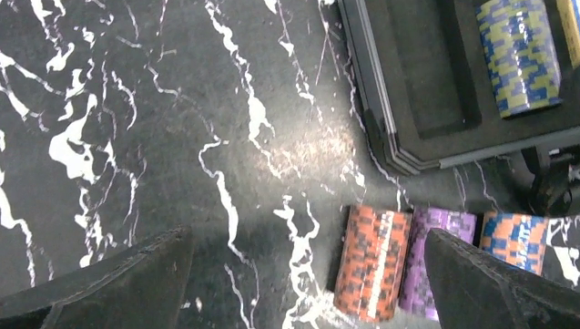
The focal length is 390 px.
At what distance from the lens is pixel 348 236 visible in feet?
0.81

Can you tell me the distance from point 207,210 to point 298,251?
0.224 ft

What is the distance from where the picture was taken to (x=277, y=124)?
0.28 metres

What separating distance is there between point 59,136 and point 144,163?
59mm

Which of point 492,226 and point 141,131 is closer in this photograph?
point 492,226

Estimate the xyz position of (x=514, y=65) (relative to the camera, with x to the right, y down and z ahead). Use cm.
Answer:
(12.7, -5.6, 21.6)

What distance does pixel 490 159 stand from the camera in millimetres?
277

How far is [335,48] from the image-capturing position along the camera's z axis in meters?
0.28

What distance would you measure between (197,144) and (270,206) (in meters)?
0.07

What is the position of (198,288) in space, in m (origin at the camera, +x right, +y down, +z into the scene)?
(-0.062, 0.084, 0.267)

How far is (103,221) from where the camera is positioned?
26.9 cm

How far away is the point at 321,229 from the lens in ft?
0.89

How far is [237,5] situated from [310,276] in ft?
0.64

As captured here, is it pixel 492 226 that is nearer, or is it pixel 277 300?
pixel 492 226

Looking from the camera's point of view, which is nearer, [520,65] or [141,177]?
[520,65]

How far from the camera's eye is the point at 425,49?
0.25m

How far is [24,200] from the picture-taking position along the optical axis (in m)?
0.27

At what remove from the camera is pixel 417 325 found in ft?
0.88

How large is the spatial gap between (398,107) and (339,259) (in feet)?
0.36

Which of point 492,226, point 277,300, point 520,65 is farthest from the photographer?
point 277,300

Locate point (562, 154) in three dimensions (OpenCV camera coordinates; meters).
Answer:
(0.169, -0.006, 0.234)

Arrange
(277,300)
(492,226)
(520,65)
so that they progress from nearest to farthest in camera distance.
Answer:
(520,65)
(492,226)
(277,300)
